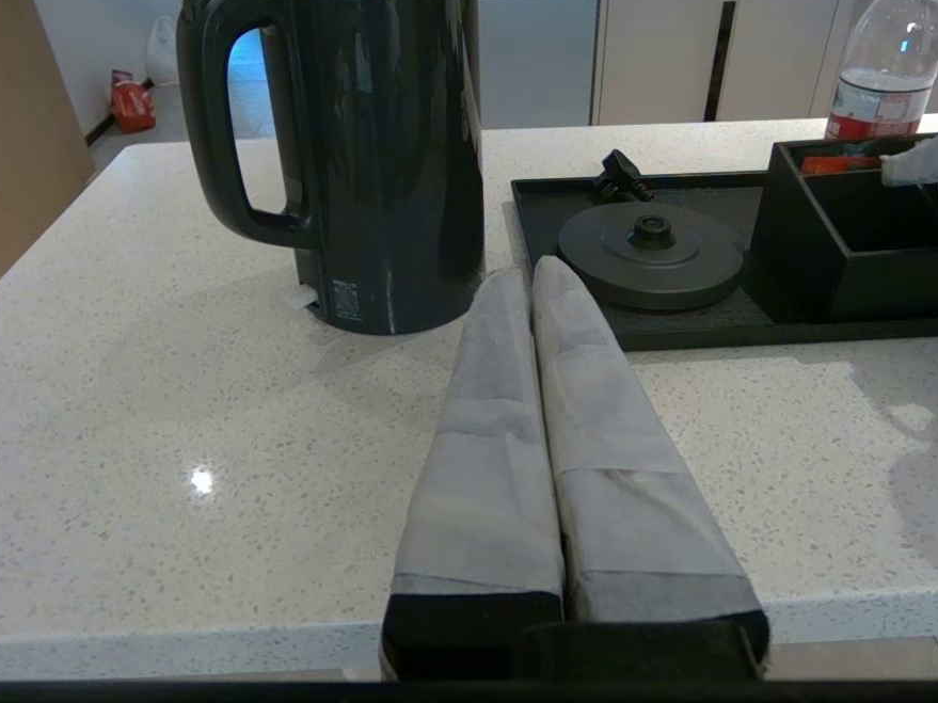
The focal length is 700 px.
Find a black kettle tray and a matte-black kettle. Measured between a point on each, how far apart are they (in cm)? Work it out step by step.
Black kettle tray: pixel (754, 317), depth ~ 48.4 cm
Matte-black kettle: pixel (361, 11), depth ~ 36.0 cm
Gap in the image plane ~ 30.1 cm
Depth gap = 48.4 - 36.0 = 12.4 cm
Distance = sqrt(gap in the image plane**2 + depth gap**2) = sqrt(30.1**2 + 12.4**2) = 32.6 cm
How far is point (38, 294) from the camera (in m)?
0.53
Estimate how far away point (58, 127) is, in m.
2.56
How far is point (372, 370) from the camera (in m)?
0.45
